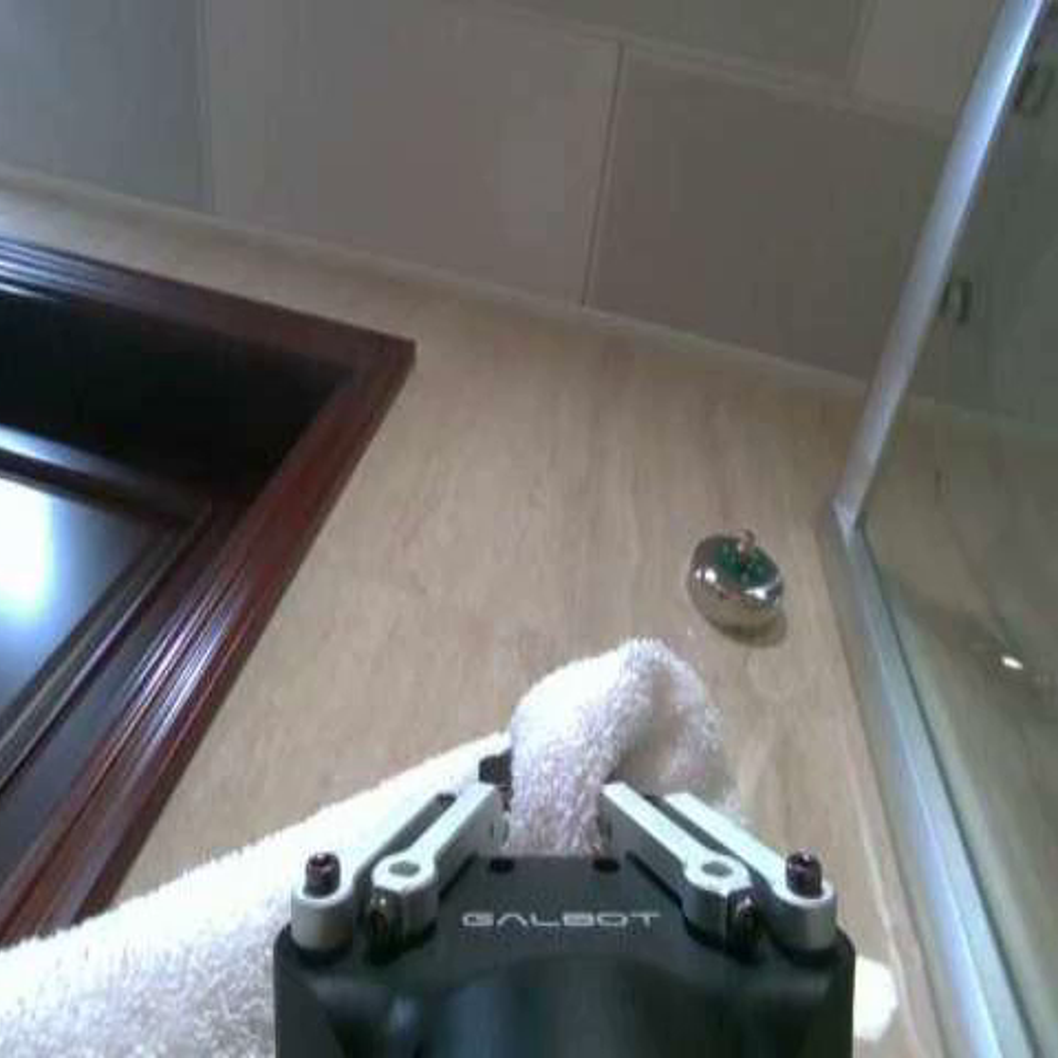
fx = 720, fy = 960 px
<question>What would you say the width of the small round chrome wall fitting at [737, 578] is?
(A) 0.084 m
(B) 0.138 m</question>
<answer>(A)</answer>
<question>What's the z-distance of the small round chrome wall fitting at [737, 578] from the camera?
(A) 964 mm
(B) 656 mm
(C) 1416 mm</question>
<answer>(B)</answer>
